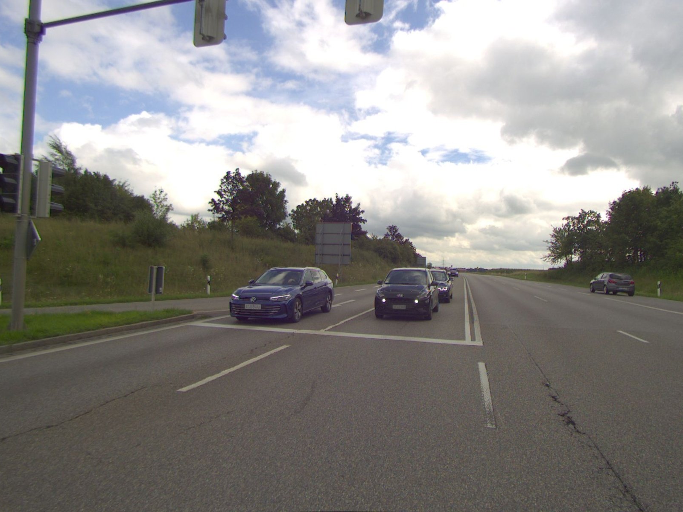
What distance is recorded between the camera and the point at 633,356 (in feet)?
23.2

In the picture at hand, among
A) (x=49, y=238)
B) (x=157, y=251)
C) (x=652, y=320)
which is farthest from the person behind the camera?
(x=157, y=251)

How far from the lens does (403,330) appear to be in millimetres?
9493

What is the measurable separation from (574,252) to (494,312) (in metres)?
54.8

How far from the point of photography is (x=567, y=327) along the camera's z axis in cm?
1034

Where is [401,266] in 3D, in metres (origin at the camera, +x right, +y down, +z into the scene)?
(10.81, 1.92, 76.29)

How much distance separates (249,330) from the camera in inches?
367

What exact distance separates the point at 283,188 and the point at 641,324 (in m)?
43.7

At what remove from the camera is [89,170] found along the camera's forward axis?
35356 mm

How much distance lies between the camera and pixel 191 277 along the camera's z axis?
26.1 meters

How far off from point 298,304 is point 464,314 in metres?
5.05

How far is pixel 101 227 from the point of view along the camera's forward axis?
90.9ft

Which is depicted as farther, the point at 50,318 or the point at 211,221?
the point at 211,221

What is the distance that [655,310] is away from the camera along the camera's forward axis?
14934 mm

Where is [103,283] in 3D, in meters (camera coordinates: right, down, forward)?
(-12.43, 1.39, 22.05)

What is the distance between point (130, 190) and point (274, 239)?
13.5m

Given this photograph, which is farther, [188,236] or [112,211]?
[112,211]

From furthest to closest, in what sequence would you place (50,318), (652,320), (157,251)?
(157,251)
(652,320)
(50,318)

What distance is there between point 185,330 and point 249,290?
2.15 m

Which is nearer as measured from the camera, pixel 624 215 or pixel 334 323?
pixel 334 323

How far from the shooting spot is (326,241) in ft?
136

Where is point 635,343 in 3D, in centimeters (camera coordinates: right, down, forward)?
(578, 166, 817)

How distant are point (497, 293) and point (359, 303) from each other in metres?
10.3
